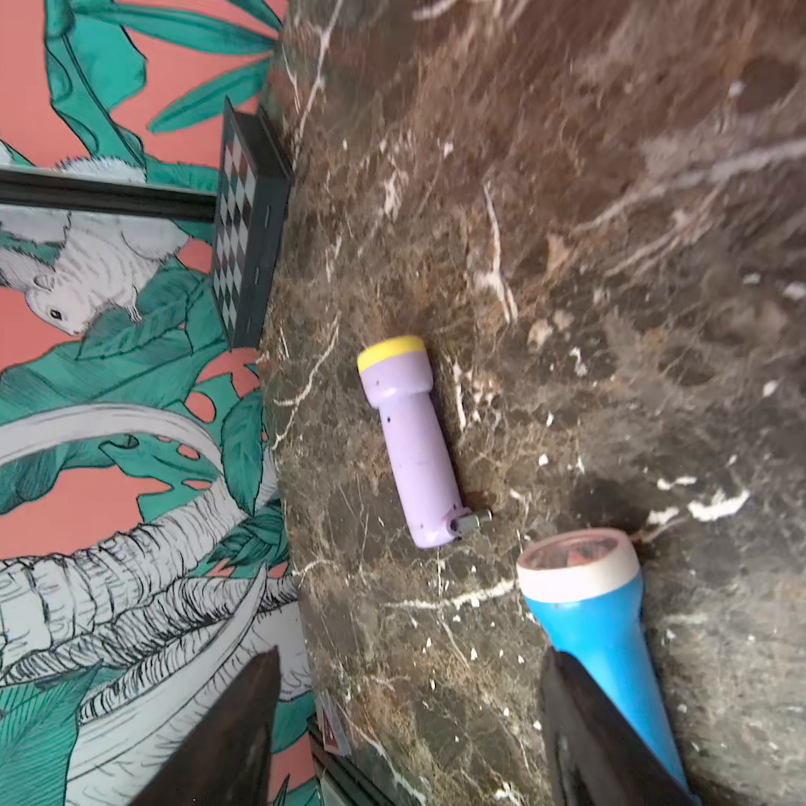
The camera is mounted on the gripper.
To bring the blue flashlight at (594,629) to the purple flashlight at (409,446), is the motion to the right or to the left in the image? -> left
Answer farther or closer: relative to the camera, which way must the blue flashlight at (594,629) move to reach the purple flashlight at (409,446)? -> farther
From the blue flashlight at (594,629), is the purple flashlight at (409,446) down or up in the frame? -> up
